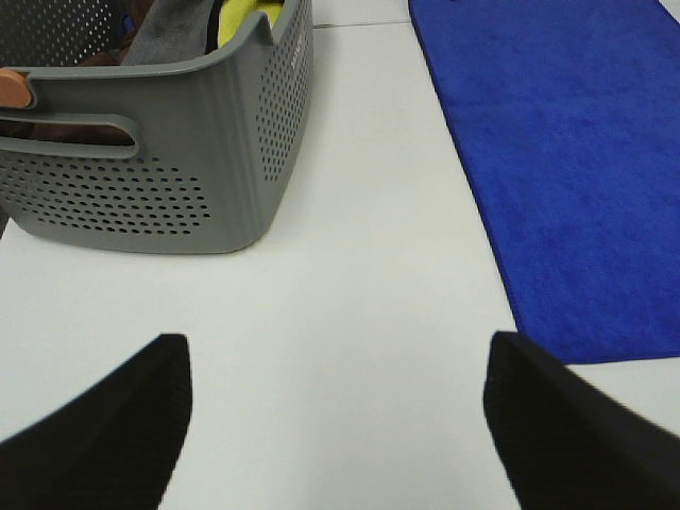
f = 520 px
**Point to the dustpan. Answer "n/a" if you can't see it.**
n/a

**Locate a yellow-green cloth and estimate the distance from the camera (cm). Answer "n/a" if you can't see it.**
(231,18), 46.3 cm

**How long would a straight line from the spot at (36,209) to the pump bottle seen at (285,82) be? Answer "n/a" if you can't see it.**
n/a

